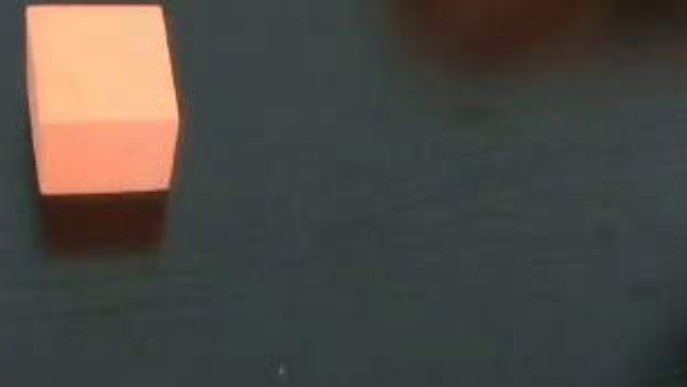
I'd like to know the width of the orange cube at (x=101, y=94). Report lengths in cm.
3.8
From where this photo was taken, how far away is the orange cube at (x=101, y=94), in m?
0.354
